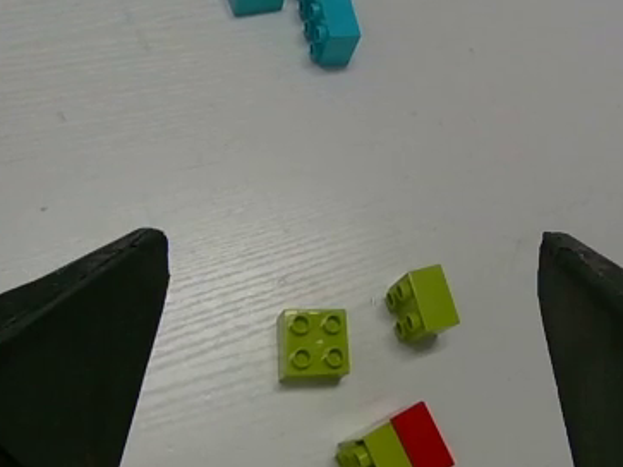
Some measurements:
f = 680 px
After spinning the image half a turn, is the green lego located at <423, 303> on the right-hand side?
A: no B: yes

A

Which side should I shove the green lego located at <423, 303> from, left or right, so it slides out of the frame across the closer side edge?
A: left B: right

A

